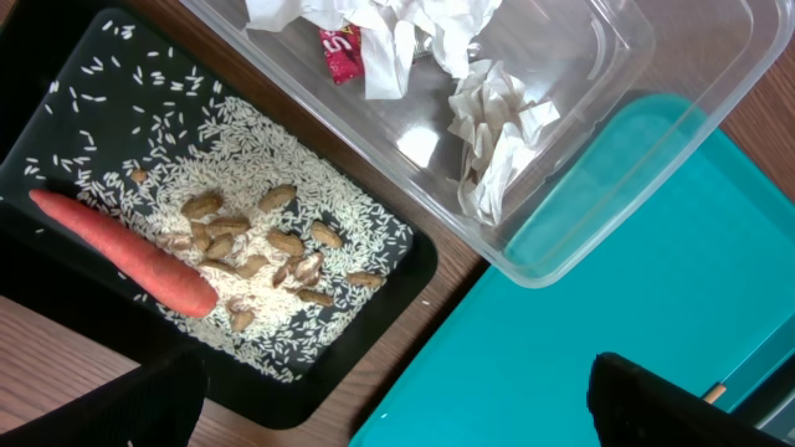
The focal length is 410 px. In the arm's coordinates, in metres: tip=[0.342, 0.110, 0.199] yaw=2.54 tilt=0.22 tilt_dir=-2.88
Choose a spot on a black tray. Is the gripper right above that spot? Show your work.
Black tray: pixel (62, 281)
Going straight down, the gripper lands at: (355, 191)
Gap right in the picture ≈ -0.200 m
Gap up in the picture ≈ -0.058 m
Picture right, in the arm's axes = (cos(yaw), sin(yaw)) = (cos(2.54), sin(2.54)) = (-0.824, 0.566)
Picture up, in the arm's axes = (-sin(yaw), cos(yaw)) = (-0.566, -0.824)
Move = gap right × picture right + gap up × picture up = -0.200 × (-0.824, 0.566) + (-0.058) × (-0.566, -0.824) = (0.198, -0.065) m
New position = tip + move = (0.342, 0.110) + (0.198, -0.065) = (0.540, 0.045) m
Length of the move = √(0.198² + (-0.065)²) = 0.208 m
Lined up (within 0.02 m)? 0.208 ≥ 0.02, so no
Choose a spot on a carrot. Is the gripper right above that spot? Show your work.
Carrot: pixel (169, 279)
Going straight down, the gripper lands at: (355, 191)
Gap right in the picture ≈ -0.126 m
Gap up in the picture ≈ -0.055 m
Picture right, in the arm's axes = (cos(yaw), sin(yaw)) = (cos(2.54), sin(2.54)) = (-0.824, 0.566)
Picture up, in the arm's axes = (-sin(yaw), cos(yaw)) = (-0.566, -0.824)
Move = gap right × picture right + gap up × picture up = -0.126 × (-0.824, 0.566) + (-0.055) × (-0.566, -0.824) = (0.135, -0.026) m
New position = tip + move = (0.342, 0.110) + (0.135, -0.026) = (0.477, 0.084) m
Length of the move = √(0.135² + (-0.026)²) = 0.137 m
Lined up (within 0.02 m)? 0.137 ≥ 0.02, so no
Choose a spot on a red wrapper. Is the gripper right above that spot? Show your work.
Red wrapper: pixel (340, 41)
Going straight down, the gripper lands at: (355, 191)
Gap right in the picture ≈ -0.008 m
Gap up in the picture ≈ 0.094 m
Picture right, in the arm's axes = (cos(yaw), sin(yaw)) = (cos(2.54), sin(2.54)) = (-0.824, 0.566)
Picture up, in the arm's axes = (-sin(yaw), cos(yaw)) = (-0.566, -0.824)
Move = gap right × picture right + gap up × picture up = -0.008 × (-0.824, 0.566) + 0.094 × (-0.566, -0.824) = (-0.047, -0.082) m
New position = tip + move = (0.342, 0.110) + (-0.047, -0.082) = (0.295, 0.028) m
Length of the move = √((-0.047)² + (-0.082)²) = 0.095 m
Lined up (within 0.02 m)? 0.095 ≥ 0.02, so no
